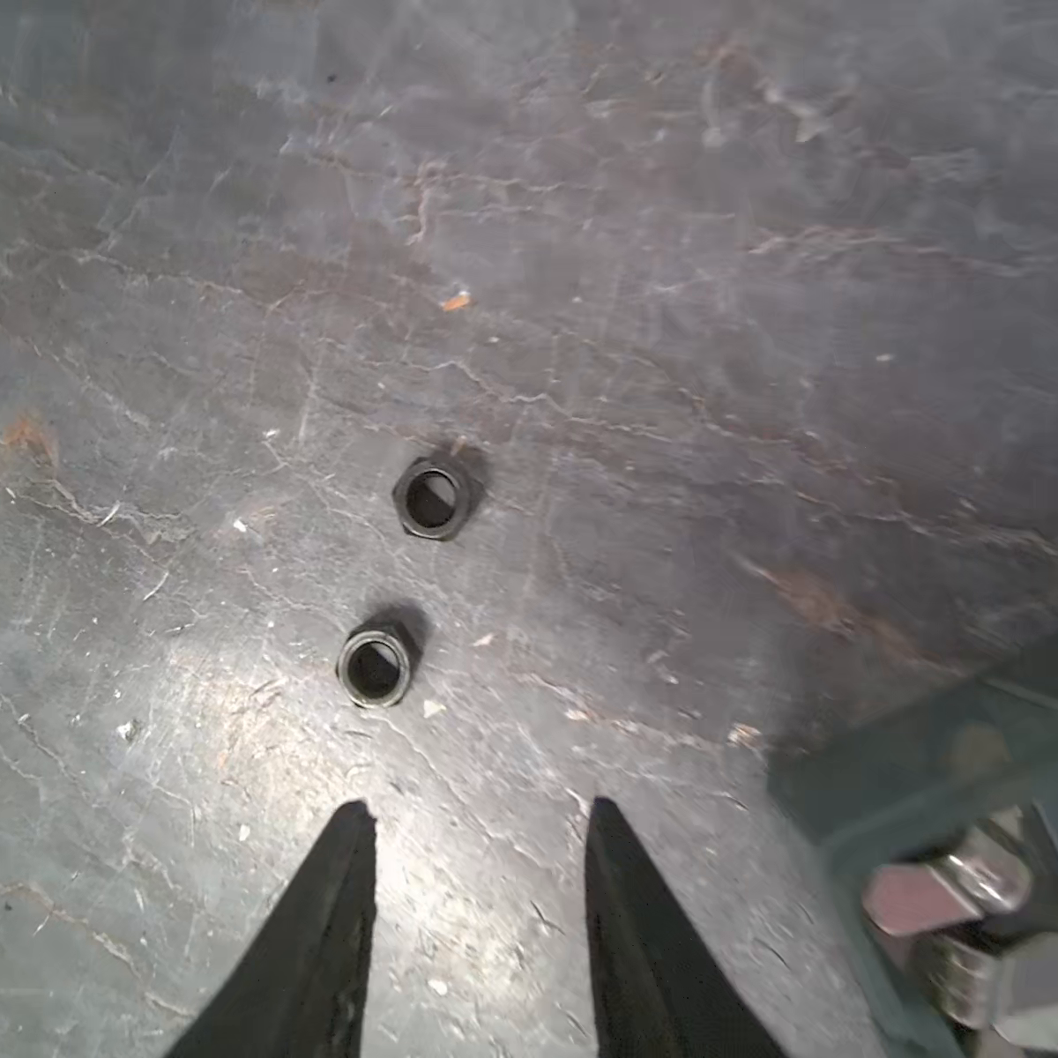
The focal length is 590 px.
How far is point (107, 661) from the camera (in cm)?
18.2
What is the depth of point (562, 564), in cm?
17.1
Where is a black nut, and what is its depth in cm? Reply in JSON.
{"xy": [380, 651], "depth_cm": 17.1}
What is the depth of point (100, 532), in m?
0.183
